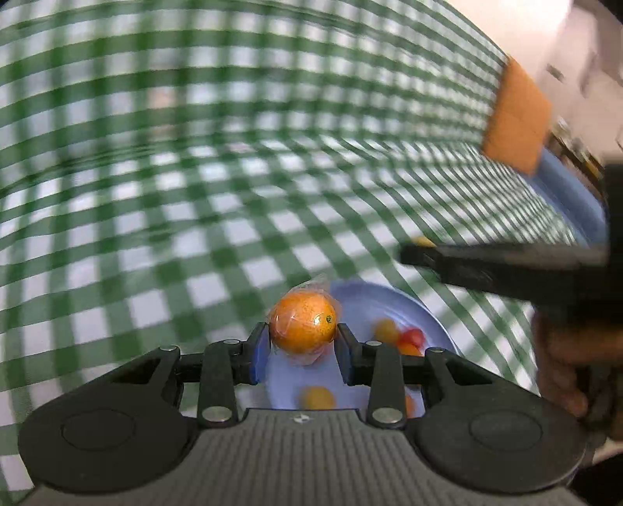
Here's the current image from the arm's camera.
What's the camera's distance to the spot at pixel <320, 20>? 366 millimetres
In three-dimensional space, how far apart are the spot at pixel <245, 371> and the spot at pixel <262, 290>? 189 millimetres
Looking from the camera, how much further away is the spot at pixel <468, 265> than the spot at pixel <245, 371>? 26 millimetres
Compare the depth of the spot at pixel <89, 417> and the spot at pixel <58, 283>. Which is farther? The spot at pixel <58, 283>
Please estimate how far the spot at pixel <58, 283> lies from the spot at pixel <320, 20>. 533 millimetres
Can you tell how far the spot at pixel <217, 397> is from the camera? 66 millimetres
Please determine how far apart the spot at pixel <217, 397> and the spot at pixel <89, 417> are. 35 millimetres
Find the distance between the spot at pixel <262, 290> and the camera. 282 millimetres
